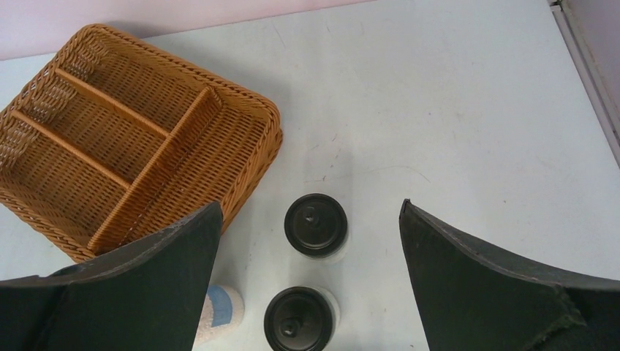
**Could you estimate how far the black-capped shaker @ 314,223 is from the camera?**
304 mm

**What's the distance to the point at 96,221 from the camera position?**
446 mm

**Need depth of the point at 249,124 from the camera.**
471 mm

**Find out if the point at 327,137 is farther than 1000 mm from the camera**
Nope

**Can you tell how far the point at 276,214 is from the camera?**
426 mm

**What distance is the point at 246,105 from the camera at?**
445 mm

**Estimate depth: the point at 436,72.**
468 mm

